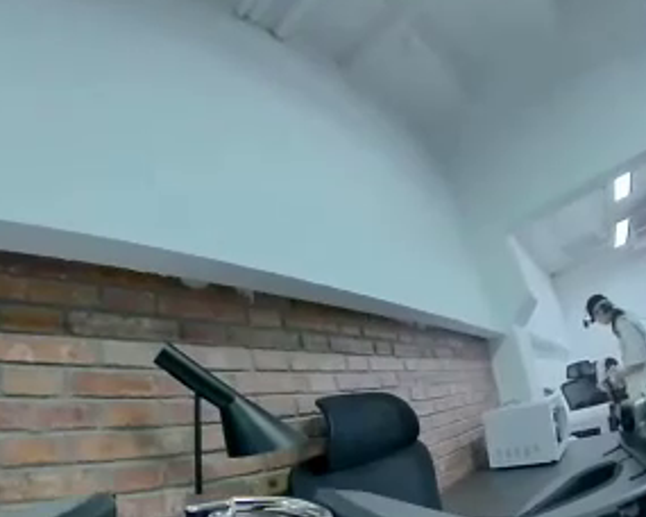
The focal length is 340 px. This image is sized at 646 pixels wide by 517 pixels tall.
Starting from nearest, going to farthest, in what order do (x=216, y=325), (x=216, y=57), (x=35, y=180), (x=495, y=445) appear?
(x=35, y=180) < (x=216, y=325) < (x=216, y=57) < (x=495, y=445)

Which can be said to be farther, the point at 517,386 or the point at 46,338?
the point at 517,386

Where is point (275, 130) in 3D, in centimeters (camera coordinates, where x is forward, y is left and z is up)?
(108.3, 13.6, 41.0)

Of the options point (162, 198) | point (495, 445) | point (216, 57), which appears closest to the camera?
point (162, 198)

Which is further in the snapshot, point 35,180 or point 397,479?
point 397,479

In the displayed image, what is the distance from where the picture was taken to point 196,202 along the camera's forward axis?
683 millimetres

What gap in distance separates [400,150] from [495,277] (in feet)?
3.374

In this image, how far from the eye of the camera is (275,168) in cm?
97.0

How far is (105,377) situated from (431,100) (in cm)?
287.3

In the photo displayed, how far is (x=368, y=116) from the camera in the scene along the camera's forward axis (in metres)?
1.880

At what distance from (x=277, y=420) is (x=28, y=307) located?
499mm

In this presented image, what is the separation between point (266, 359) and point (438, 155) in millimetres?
2498

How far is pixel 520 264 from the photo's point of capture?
2.235 meters

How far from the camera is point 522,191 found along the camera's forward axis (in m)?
2.353

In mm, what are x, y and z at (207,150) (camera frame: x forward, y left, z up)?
(794, 266, 269)

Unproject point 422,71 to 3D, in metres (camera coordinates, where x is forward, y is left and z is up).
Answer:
(2.413, -0.742, 1.314)

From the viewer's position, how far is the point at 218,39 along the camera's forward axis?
1153 mm

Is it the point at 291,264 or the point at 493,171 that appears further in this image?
the point at 493,171

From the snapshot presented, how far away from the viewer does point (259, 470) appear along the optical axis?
0.647 m

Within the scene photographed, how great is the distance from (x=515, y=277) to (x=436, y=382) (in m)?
1.147

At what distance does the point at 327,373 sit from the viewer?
950mm

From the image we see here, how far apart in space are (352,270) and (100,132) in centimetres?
73.3

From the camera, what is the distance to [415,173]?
200.9 cm
